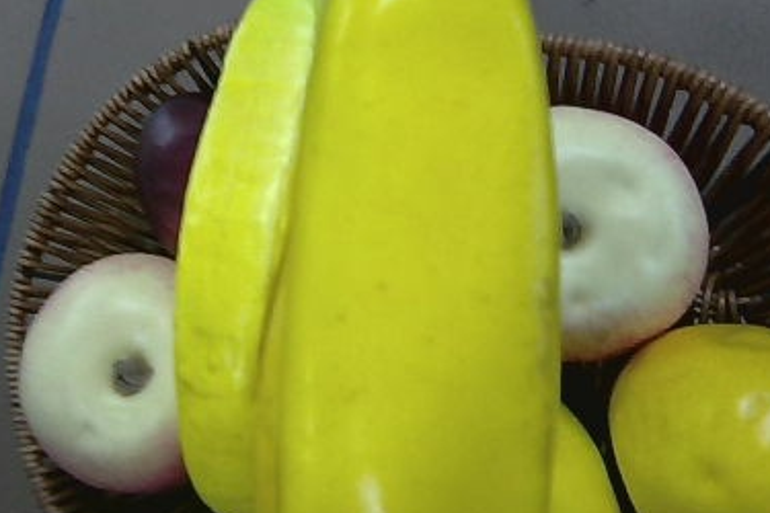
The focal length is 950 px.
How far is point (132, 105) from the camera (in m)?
0.375
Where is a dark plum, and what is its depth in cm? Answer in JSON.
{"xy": [171, 132], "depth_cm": 34.4}
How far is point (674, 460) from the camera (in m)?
0.249
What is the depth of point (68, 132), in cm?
43.1
